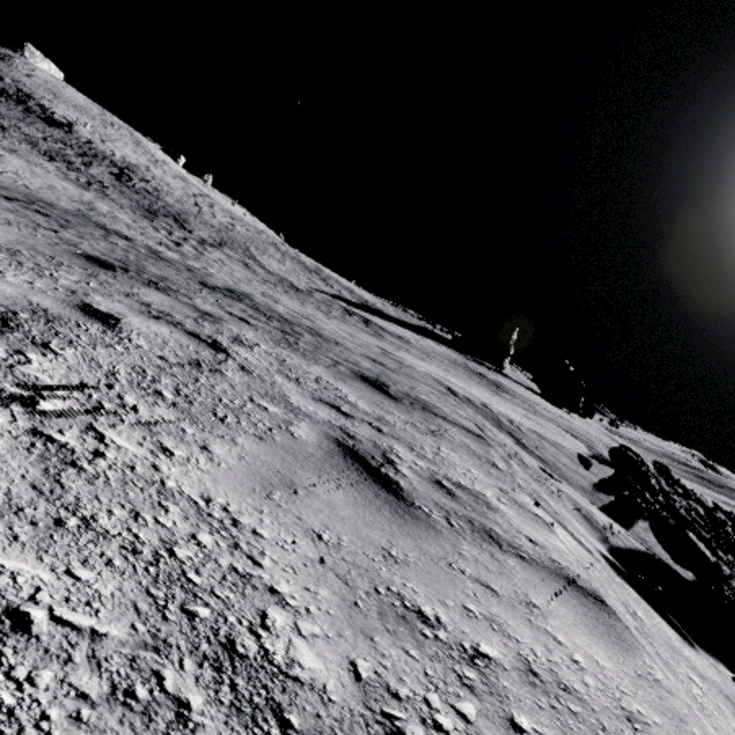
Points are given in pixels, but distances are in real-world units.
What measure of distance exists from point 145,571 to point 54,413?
1.00 metres

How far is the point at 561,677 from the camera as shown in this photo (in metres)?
2.12

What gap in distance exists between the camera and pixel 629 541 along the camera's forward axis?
8.43m

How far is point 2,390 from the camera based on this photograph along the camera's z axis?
2.28 m

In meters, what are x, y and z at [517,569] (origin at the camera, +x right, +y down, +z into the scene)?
(0.92, 1.23, 3.06)

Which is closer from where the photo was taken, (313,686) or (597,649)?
(313,686)

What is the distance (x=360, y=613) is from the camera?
1.96 meters

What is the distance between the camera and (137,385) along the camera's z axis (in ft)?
10.2

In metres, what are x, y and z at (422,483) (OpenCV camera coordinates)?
(0.43, 0.87, 3.88)

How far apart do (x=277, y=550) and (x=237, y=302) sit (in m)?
9.44

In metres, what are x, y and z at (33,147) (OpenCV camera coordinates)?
(-19.54, -13.03, 33.58)

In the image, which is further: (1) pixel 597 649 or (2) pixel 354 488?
(2) pixel 354 488

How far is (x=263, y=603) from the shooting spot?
1.77 m

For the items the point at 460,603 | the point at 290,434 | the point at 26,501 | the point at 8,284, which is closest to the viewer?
the point at 26,501

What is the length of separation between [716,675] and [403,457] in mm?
3839

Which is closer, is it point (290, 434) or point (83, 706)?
point (83, 706)

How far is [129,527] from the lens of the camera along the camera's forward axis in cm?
182

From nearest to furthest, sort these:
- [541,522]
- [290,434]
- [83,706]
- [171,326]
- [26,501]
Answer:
[83,706] → [26,501] → [290,434] → [541,522] → [171,326]

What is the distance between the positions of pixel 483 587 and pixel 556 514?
12.2 ft

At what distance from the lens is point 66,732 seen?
1091mm

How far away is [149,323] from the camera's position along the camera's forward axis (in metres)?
4.71

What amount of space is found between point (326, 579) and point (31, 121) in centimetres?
4913

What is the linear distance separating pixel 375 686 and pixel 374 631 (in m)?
0.27
